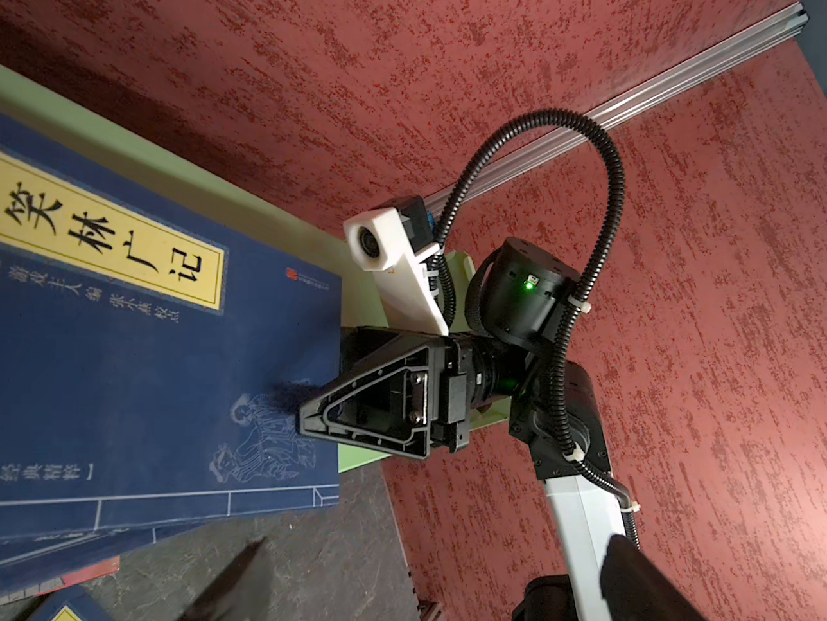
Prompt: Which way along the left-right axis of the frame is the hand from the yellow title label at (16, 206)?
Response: right

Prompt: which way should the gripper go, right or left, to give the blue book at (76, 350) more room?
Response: right

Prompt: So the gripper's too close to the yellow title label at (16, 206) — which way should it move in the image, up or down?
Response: down

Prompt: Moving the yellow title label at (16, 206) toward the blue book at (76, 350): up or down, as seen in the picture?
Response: down

